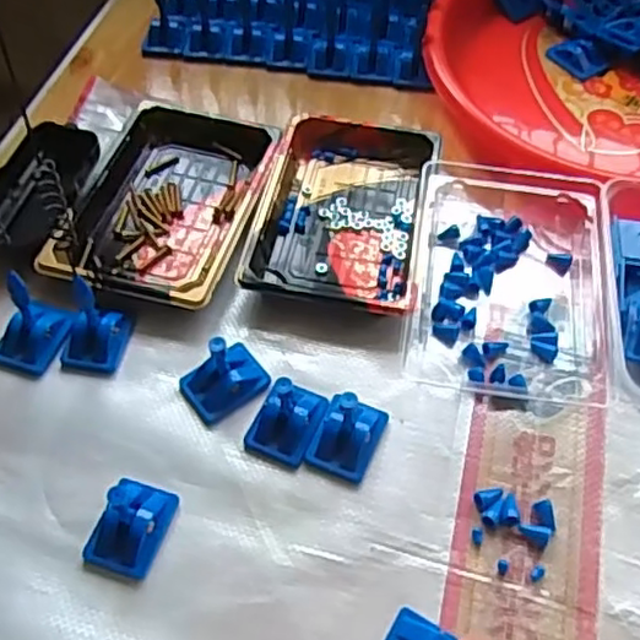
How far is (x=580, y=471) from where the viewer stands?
1.379 ft

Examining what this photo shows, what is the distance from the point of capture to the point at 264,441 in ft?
1.41

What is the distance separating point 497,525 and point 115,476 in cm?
20.4

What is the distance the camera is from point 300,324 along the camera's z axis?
48.4 centimetres

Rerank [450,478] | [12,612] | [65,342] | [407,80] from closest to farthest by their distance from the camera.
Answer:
[12,612] → [450,478] → [65,342] → [407,80]

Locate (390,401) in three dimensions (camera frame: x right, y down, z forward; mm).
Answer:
(41, 46, 444)

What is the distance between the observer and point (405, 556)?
397 millimetres

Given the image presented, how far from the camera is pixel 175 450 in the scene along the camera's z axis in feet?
1.42

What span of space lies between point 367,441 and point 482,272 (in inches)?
5.79

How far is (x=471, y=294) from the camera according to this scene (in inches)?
19.35

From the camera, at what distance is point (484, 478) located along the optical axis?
418 mm

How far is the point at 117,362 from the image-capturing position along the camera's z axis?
1.515 ft

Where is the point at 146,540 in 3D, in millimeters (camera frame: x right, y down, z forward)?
(-86, 109, 393)

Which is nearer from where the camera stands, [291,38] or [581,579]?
[581,579]

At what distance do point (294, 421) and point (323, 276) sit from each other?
0.12 metres

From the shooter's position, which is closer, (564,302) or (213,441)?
(213,441)

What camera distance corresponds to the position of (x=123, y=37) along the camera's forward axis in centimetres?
64.4

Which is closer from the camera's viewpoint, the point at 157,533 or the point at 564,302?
the point at 157,533

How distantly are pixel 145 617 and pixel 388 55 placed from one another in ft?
1.47

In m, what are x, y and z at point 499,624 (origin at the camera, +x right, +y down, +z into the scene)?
(0.087, 0.146, 0.377)

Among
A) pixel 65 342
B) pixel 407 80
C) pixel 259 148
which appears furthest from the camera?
pixel 407 80

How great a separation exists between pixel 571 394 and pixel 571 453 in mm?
36

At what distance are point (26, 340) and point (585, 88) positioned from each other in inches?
17.87
